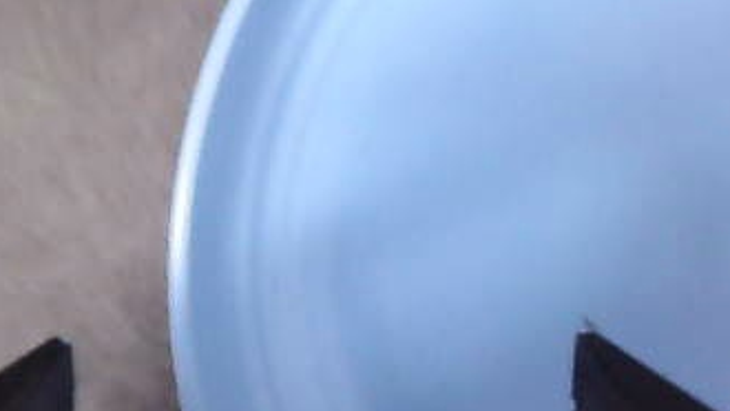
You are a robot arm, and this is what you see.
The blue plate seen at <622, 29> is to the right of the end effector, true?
yes
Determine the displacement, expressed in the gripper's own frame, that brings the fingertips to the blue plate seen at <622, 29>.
right 5.1 cm, up 2.6 cm and forward 6.4 cm
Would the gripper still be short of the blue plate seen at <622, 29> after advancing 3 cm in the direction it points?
yes
